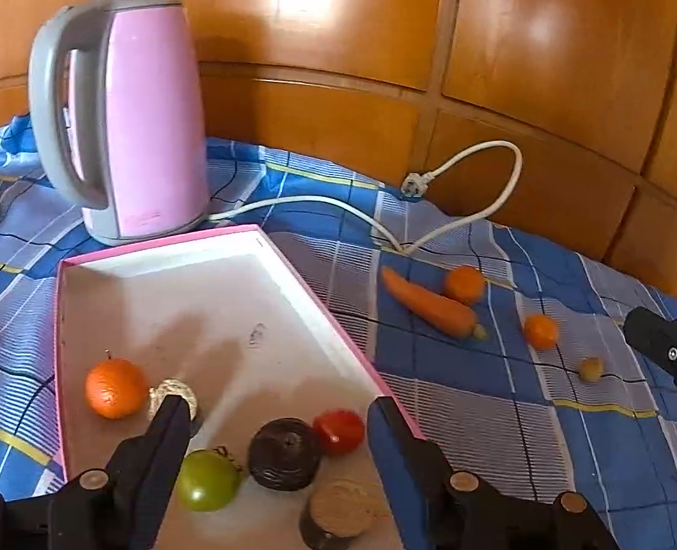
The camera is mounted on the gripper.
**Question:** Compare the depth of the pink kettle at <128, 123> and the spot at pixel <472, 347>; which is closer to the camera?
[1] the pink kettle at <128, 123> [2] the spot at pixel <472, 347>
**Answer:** [1]

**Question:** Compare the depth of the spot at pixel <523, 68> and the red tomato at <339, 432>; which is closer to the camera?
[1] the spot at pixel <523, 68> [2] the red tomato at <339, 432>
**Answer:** [2]

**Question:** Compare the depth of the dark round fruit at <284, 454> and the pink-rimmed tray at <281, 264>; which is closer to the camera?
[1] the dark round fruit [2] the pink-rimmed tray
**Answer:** [1]

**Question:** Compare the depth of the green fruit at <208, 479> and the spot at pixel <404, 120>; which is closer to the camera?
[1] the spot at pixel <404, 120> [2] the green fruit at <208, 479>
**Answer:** [2]

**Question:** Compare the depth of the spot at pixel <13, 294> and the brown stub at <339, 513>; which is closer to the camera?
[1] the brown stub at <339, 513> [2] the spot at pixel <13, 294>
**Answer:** [1]

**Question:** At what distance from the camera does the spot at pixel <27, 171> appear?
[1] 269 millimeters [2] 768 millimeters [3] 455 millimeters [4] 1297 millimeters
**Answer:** [3]

